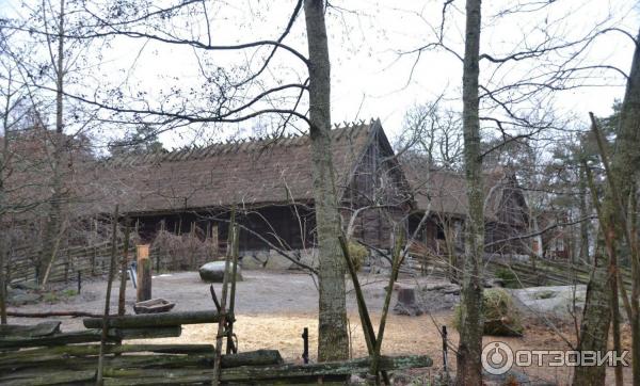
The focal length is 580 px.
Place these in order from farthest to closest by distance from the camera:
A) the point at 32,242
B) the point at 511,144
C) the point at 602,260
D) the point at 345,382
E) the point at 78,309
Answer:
the point at 32,242
the point at 78,309
the point at 511,144
the point at 602,260
the point at 345,382

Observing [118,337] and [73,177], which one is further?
[73,177]

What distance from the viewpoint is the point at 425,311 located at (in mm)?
11914

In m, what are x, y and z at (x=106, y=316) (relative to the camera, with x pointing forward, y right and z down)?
(4.04, -1.49, 0.86)

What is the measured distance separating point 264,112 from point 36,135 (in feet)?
27.7

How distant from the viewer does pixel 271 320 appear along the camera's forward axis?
10.6 meters

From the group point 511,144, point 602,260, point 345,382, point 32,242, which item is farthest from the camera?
point 32,242

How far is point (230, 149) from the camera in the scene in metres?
7.82

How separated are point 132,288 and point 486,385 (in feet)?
38.2

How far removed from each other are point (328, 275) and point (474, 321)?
139cm

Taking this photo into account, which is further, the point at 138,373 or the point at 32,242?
the point at 32,242

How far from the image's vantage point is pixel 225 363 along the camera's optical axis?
3904 millimetres

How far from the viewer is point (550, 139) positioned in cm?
582

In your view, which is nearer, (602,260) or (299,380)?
(299,380)

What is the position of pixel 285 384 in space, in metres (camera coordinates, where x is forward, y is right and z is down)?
(3.81, -0.23, 1.25)

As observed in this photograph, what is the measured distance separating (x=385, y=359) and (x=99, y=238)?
16955mm

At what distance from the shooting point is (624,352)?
7434 millimetres

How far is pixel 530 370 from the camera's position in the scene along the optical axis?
7086mm

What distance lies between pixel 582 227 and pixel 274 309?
20.3 ft

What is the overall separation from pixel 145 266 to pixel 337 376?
953 centimetres

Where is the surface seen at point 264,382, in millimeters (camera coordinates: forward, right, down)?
(3854, -371, 1256)

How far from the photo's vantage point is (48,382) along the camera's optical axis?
4.33 m

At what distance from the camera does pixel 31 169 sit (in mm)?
11164
